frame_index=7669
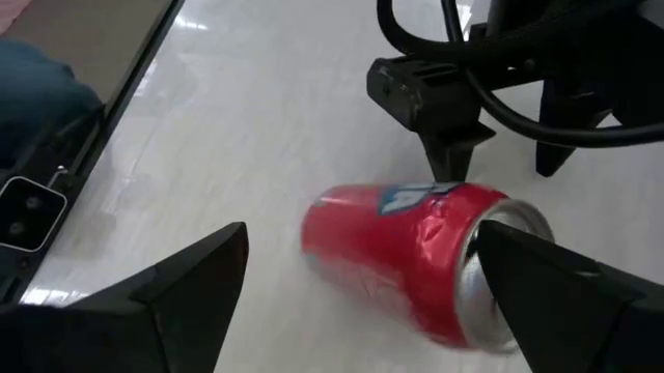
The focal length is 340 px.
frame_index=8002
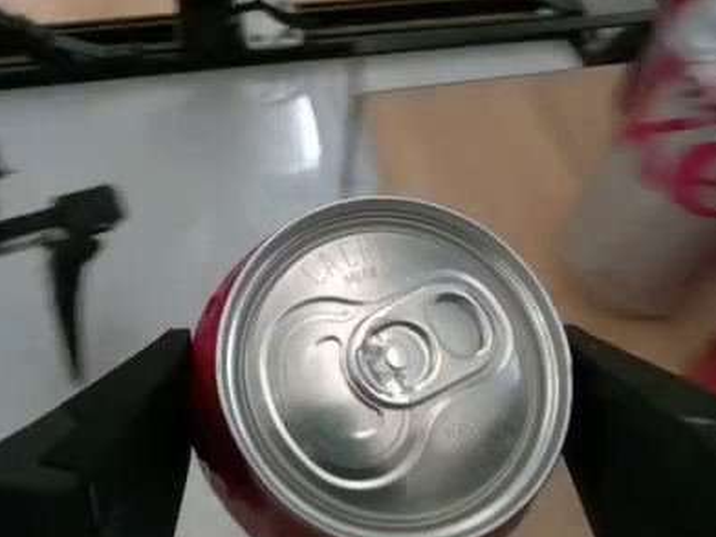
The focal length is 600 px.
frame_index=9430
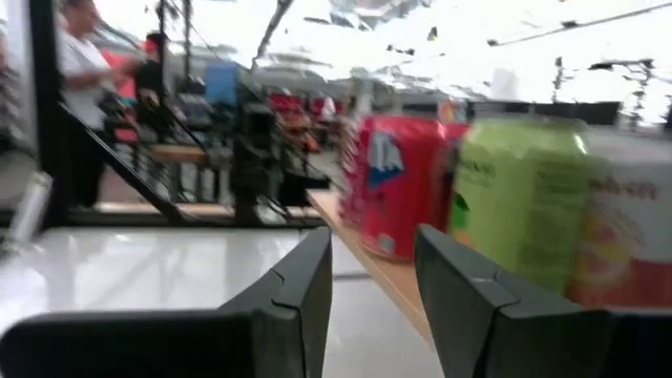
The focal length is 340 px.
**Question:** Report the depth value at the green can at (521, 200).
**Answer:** 17.5 centimetres.

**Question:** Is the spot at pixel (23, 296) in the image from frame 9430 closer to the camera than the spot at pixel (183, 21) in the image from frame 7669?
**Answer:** No.

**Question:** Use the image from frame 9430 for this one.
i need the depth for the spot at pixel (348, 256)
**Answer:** 64.9 centimetres.

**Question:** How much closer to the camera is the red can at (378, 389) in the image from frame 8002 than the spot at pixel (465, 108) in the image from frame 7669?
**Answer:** 5.9 centimetres.

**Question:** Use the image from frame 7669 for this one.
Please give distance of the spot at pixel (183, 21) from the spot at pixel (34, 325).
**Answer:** 36.0 centimetres.

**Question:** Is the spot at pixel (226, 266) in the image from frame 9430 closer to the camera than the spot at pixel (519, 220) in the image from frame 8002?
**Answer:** No.

